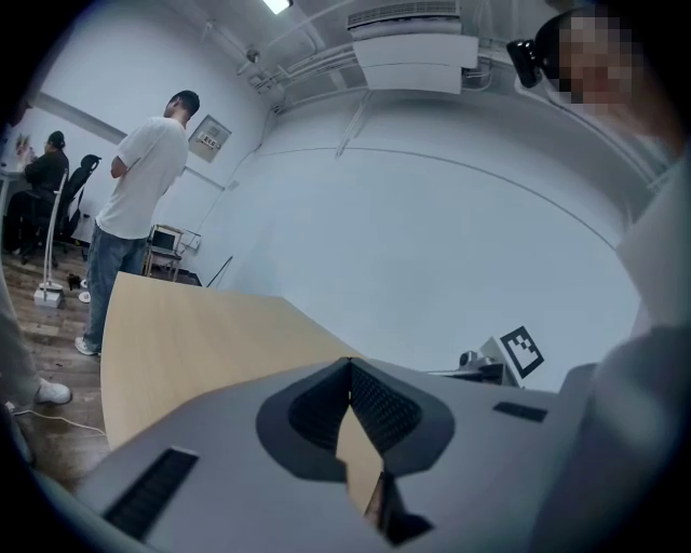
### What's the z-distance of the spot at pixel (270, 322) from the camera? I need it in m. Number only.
0.73

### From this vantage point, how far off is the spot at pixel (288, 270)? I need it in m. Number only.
1.21

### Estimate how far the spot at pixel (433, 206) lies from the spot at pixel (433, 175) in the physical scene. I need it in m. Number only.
0.25

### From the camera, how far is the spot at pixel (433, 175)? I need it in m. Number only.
0.90

